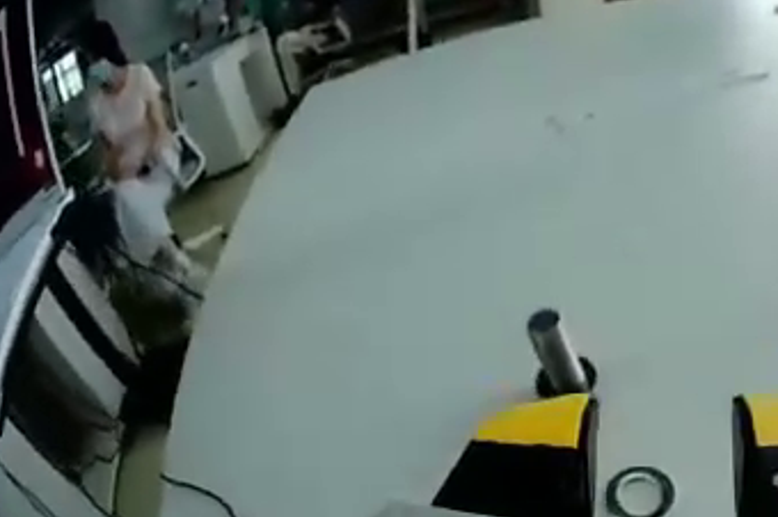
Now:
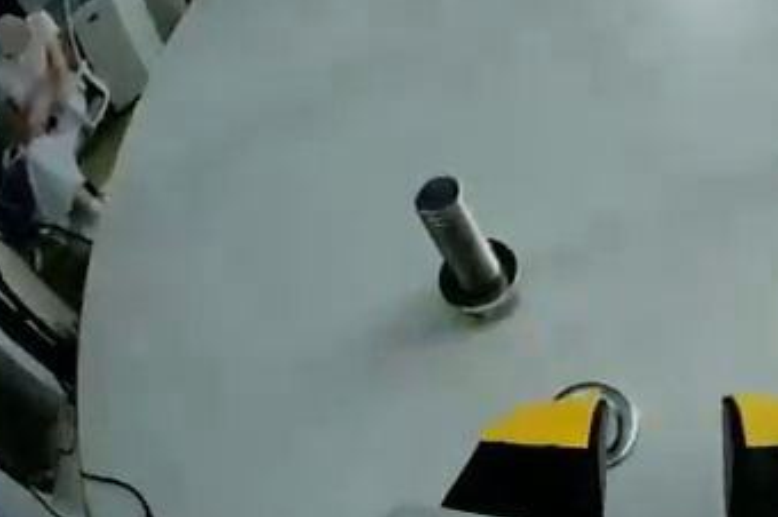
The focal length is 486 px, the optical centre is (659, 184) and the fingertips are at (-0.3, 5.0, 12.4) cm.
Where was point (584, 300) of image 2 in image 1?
[648, 405]
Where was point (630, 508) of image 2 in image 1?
out of view
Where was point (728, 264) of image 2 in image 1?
[764, 383]
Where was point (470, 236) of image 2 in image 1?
[564, 353]
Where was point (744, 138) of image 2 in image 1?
out of view
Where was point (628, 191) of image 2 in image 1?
[689, 323]
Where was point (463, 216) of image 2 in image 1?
[560, 338]
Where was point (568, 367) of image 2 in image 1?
[630, 452]
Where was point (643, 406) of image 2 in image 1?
[683, 484]
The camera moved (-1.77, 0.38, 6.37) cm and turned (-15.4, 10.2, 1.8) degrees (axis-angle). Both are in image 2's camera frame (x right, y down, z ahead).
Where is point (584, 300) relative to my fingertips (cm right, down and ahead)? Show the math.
Same point in image 1: (648, 405)
Lens distortion: too large to triangulate
Estimated depth ≈ 20.1 cm
Right of the camera = (x - centre x) * depth / focal length = (584 - 659) * 20.1 / 486 = -3.1 cm
Down from the camera = (y - centre y) * depth / focal length = (300 - 184) * 20.1 / 486 = 4.8 cm
From the fingertips = (right, down, depth) - fingertips = (-3.1, 4.8, 20.1) - (-0.3, 5.0, 12.4) = (-2.8, -0.2, 7.7) cm
Between the fingers? no
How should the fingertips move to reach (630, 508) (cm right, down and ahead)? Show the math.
Same point in image 1: out of view, so can't triangulate
Estimated depth ≈ 14.5 cm
Right of the camera ≈ -1.0 cm
Down from the camera ≈ 11.6 cm
From the fingertips = (right, down, depth) - fingertips = (-1.0, 11.6, 14.5) - (-0.3, 5.0, 12.4) = (-0.7, 6.6, 2.1) cm
Between the fingers? no
